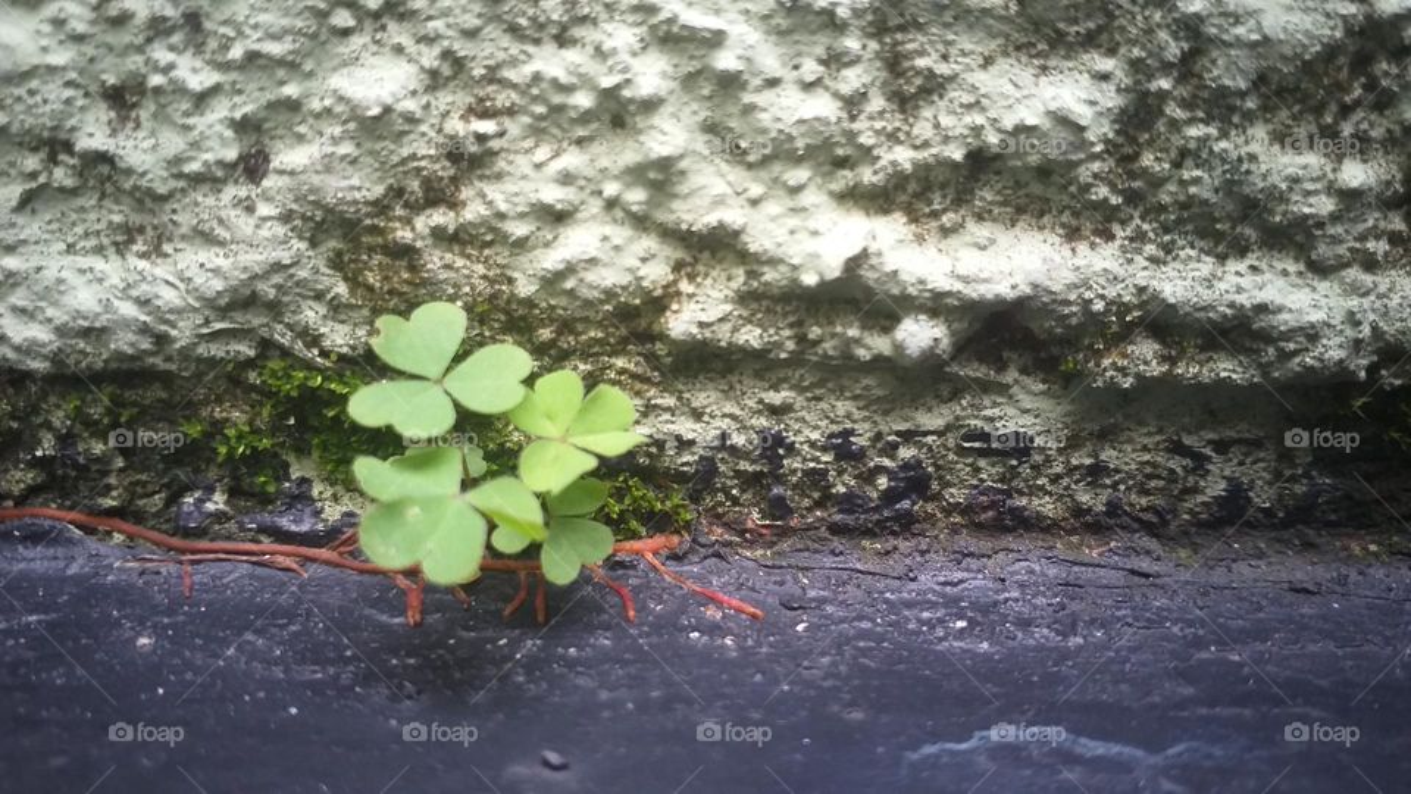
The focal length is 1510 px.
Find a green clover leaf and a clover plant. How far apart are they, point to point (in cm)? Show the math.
Green clover leaf: at (431, 363), depth ≈ 13.6 cm
Clover plant: at (449, 477), depth ≈ 13.2 cm
Gap across the image ≈ 1.0 cm
Depth gap = 13.6 - 13.2 = 0.4 cm
Straight-line distance = √(gap across the image² + depth gap²) = √(1.0² + 0.4²) = 1.1 cm
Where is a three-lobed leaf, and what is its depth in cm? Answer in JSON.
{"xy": [571, 430], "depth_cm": 13.7}
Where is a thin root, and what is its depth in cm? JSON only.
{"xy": [704, 590], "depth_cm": 14.5}
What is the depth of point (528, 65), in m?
0.141
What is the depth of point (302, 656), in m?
0.134
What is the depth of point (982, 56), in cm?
14.3
